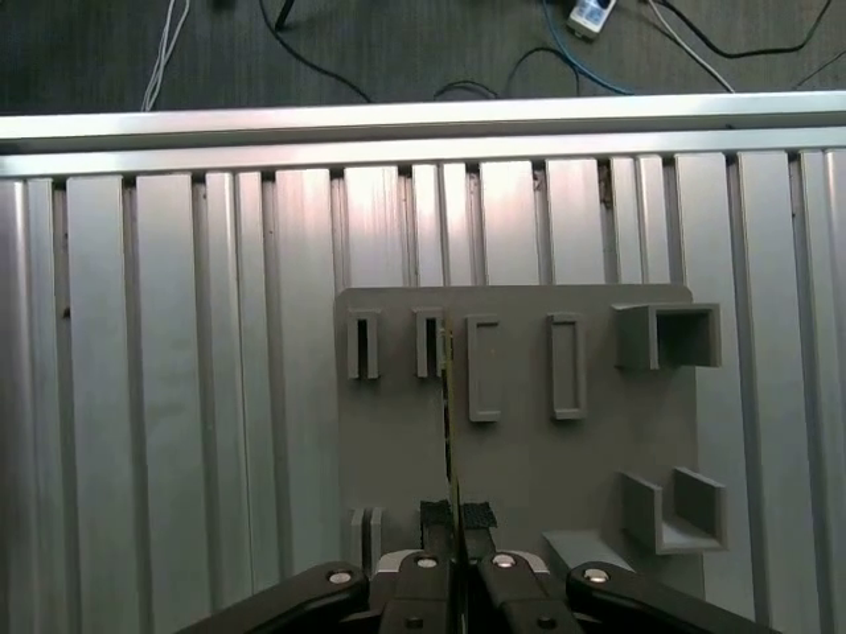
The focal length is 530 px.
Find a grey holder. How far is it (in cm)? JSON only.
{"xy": [692, 527], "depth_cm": 27.9}
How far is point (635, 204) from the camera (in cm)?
31.3
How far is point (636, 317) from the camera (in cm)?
28.0
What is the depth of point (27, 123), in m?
0.30
